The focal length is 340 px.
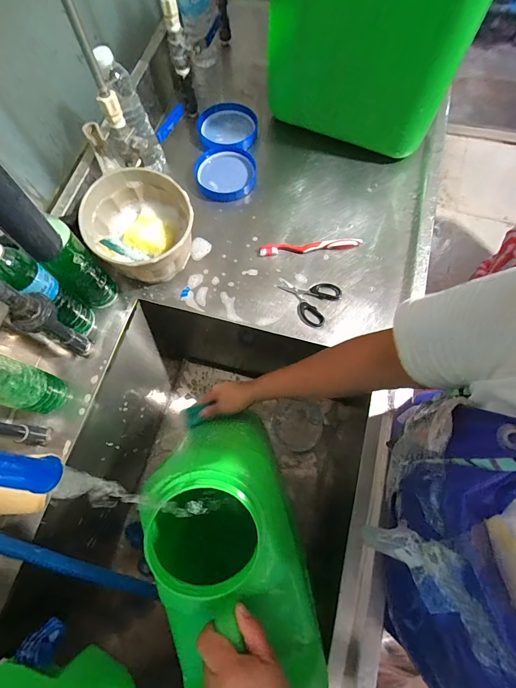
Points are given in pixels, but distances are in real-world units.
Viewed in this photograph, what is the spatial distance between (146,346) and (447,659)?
2.624 feet

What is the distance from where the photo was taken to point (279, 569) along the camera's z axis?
0.389m

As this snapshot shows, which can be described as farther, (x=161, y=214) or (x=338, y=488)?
(x=338, y=488)

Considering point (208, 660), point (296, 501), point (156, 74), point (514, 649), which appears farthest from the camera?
point (296, 501)

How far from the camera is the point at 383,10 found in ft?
1.649

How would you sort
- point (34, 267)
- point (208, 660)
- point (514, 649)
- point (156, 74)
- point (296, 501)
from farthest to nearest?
point (296, 501) → point (156, 74) → point (34, 267) → point (208, 660) → point (514, 649)

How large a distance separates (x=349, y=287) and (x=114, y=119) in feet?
1.465

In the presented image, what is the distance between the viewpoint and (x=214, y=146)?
0.690 meters

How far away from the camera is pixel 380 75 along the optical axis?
2.205 feet

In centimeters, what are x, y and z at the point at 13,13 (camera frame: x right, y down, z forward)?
(-36.9, -49.8, 51.4)

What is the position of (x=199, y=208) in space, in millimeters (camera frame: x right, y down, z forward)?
(-111, -259, 652)

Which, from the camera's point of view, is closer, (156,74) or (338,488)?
(156,74)

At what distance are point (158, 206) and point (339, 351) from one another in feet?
1.319

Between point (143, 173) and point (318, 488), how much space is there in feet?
2.506

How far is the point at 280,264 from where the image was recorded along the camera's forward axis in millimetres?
616

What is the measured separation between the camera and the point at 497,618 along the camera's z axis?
0.199 m

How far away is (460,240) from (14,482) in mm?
1951

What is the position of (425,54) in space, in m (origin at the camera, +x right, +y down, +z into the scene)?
(0.306, -0.528, 0.622)

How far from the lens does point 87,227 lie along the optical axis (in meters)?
0.538

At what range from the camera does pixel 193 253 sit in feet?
2.055

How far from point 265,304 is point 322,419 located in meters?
0.400

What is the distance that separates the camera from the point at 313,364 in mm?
501

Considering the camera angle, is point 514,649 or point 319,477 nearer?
point 514,649
